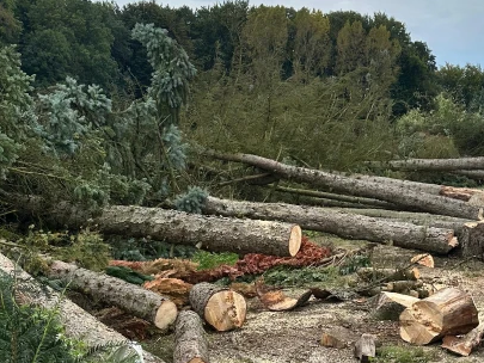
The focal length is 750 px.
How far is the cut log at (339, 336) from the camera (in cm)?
757.0
